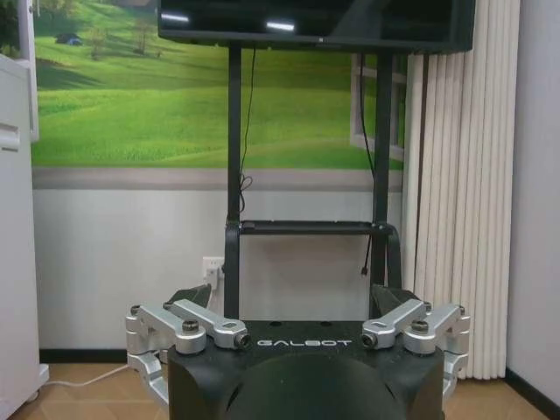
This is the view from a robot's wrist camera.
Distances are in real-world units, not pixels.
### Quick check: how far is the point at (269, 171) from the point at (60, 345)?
106.5 centimeters.

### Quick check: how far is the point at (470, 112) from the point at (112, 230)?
135.8 centimeters.

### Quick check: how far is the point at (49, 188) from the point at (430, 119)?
140.0 centimeters.

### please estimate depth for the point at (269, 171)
130.0 centimeters.

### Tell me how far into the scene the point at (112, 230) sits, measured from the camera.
130.3 centimeters.

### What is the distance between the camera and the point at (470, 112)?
116.0 centimeters.

